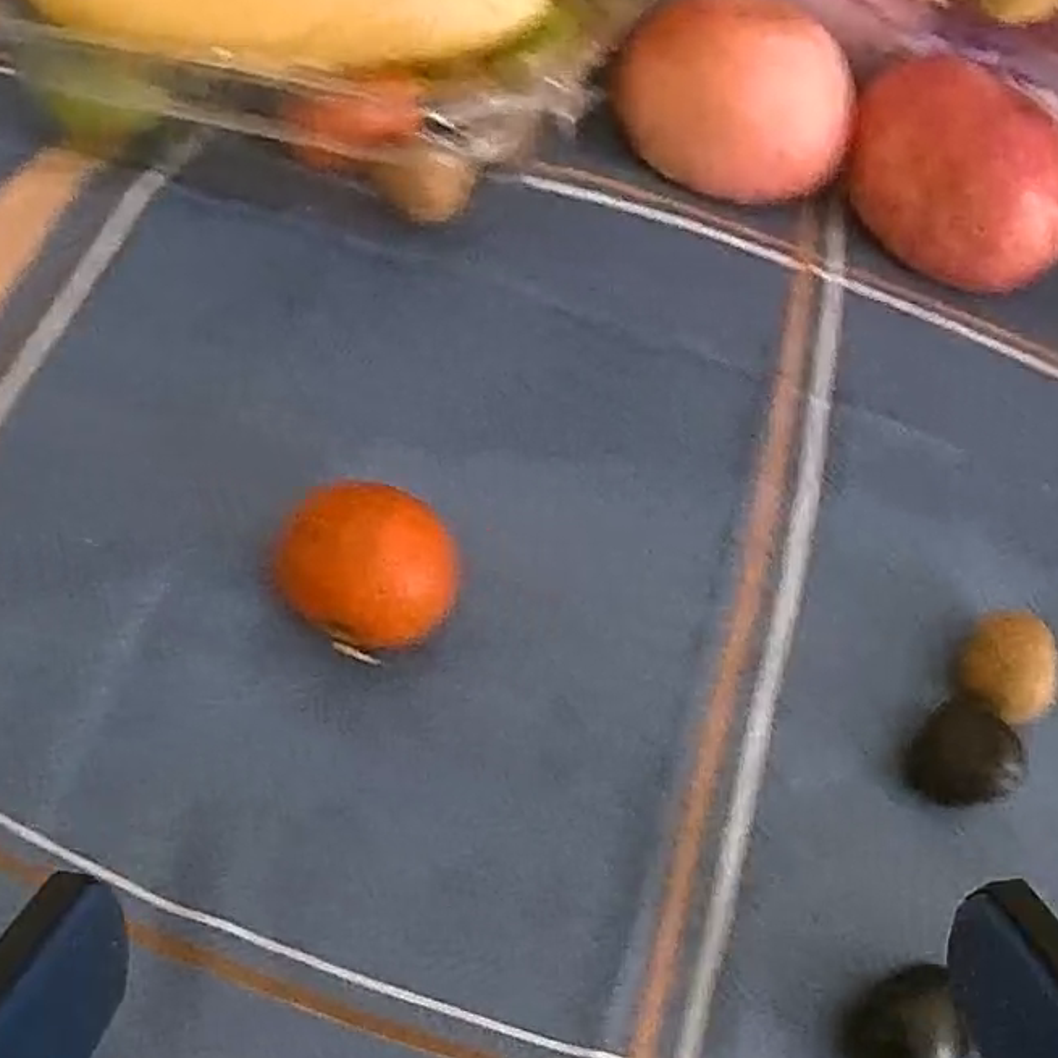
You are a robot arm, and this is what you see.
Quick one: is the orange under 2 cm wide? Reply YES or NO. NO
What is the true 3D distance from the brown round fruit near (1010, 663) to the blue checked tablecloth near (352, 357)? 17.7 cm
